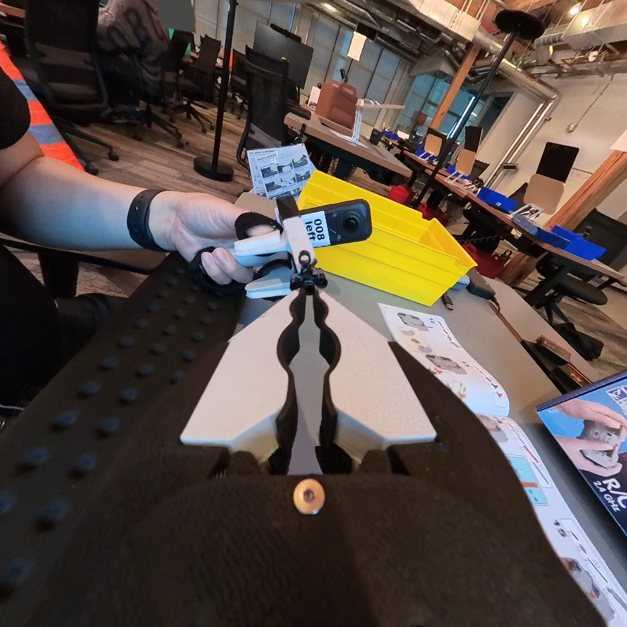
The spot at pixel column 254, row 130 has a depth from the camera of 1.89 m.
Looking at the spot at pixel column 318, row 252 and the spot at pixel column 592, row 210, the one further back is the spot at pixel column 592, row 210.
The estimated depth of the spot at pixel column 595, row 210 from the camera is 2.42 m.
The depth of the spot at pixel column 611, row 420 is 0.27 m.
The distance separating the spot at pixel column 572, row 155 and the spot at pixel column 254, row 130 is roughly 2.21 m.
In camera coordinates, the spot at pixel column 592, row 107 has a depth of 4.75 m.
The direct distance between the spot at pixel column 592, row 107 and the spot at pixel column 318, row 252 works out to 7.57 m.
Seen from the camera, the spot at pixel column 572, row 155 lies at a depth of 1.80 m.
